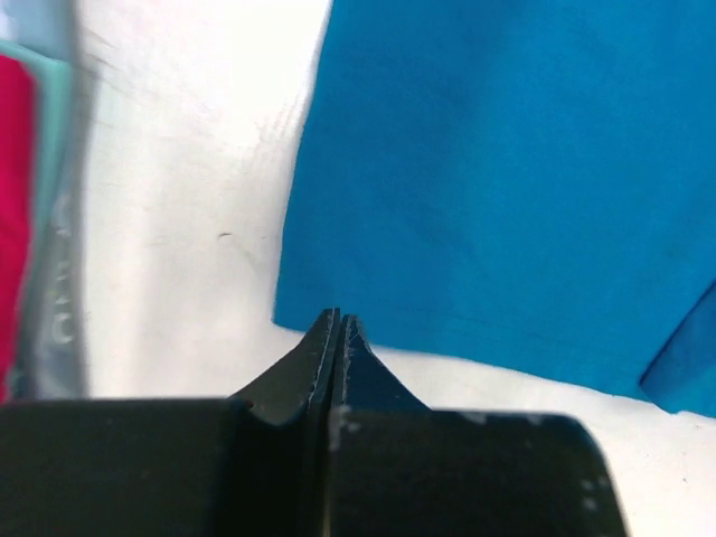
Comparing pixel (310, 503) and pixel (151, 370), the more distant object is pixel (151, 370).
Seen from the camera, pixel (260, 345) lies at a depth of 19 cm.
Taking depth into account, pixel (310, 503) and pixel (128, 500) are 4 cm apart.
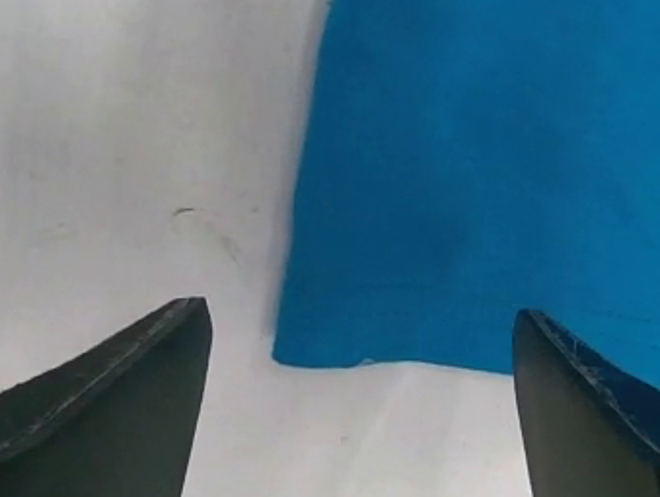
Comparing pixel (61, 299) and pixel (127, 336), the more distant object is pixel (61, 299).
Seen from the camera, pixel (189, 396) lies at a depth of 14 cm.
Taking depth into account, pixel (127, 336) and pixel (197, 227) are 5 cm apart.
